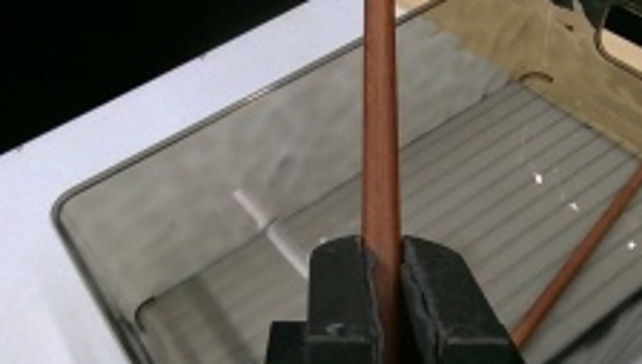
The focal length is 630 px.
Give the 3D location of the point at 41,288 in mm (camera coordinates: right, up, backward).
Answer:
(-136, -52, -298)

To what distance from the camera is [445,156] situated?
321 millimetres

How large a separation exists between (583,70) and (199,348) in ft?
0.774

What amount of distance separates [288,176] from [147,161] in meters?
0.073

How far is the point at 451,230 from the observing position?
28.7 centimetres

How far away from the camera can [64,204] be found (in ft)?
0.739

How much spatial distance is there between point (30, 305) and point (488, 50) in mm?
260

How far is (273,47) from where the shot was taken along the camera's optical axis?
16.08 inches

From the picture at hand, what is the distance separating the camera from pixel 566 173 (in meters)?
0.302

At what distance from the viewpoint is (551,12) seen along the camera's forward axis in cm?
32.7

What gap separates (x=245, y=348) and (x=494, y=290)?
0.109 metres

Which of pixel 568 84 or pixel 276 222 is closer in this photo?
pixel 276 222

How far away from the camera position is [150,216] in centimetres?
25.7

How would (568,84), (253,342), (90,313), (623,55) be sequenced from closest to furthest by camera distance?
(253,342) < (90,313) < (623,55) < (568,84)

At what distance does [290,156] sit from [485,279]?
0.335ft

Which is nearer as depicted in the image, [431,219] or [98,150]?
[431,219]

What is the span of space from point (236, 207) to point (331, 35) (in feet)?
0.549

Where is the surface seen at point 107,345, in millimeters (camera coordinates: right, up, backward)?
(-95, -73, -270)

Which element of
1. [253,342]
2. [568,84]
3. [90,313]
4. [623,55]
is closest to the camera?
[253,342]

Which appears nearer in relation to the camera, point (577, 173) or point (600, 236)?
point (600, 236)

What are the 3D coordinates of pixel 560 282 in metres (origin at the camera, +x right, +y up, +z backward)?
(0.099, -0.042, -0.255)

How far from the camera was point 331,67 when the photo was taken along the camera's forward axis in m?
0.269

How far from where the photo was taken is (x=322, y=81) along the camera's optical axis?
271 mm
